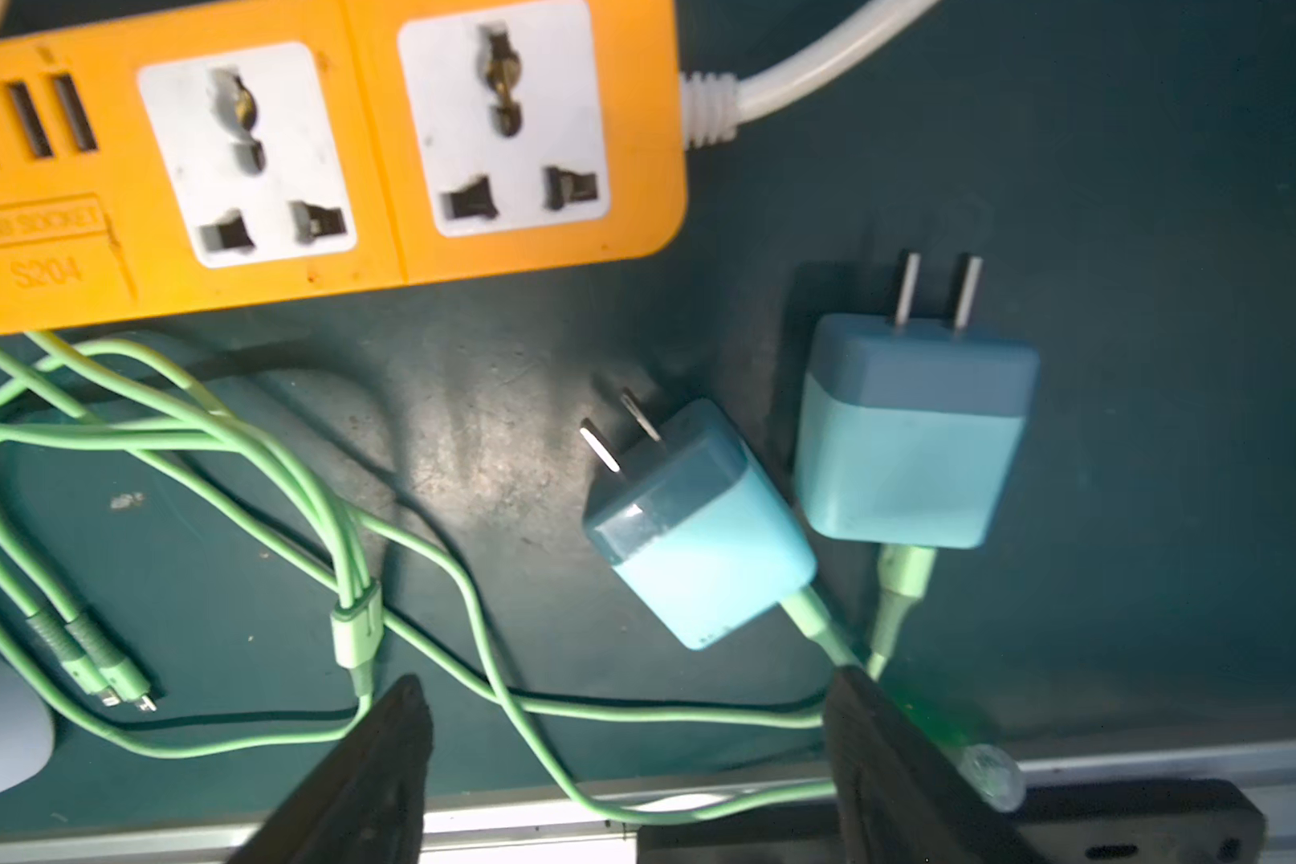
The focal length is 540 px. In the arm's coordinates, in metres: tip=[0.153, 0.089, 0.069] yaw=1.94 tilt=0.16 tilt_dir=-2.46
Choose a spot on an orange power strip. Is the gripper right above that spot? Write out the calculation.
Orange power strip: at (418, 124)
Spot straight below the gripper: (626, 578)
Error right in the image ≈ -0.039 m
Error up in the image ≈ 0.092 m
Image right, in the arm's axes = (cos(yaw), sin(yaw)) = (cos(1.94), sin(1.94)) = (-0.361, 0.933)
Image up, in the arm's axes = (-sin(yaw), cos(yaw)) = (-0.933, -0.361)
Move = error right × image right + error up × image up = -0.039 × (-0.361, 0.933) + 0.092 × (-0.933, -0.361) = (-0.072, -0.070) m
New position = tip + move = (0.153, 0.089) + (-0.072, -0.070) = (0.081, 0.019) m
Distance to move = √((-0.072)² + (-0.070)²) = 0.100 m
Lined up (within 0.02 m)? 0.100 ≥ 0.02, so no
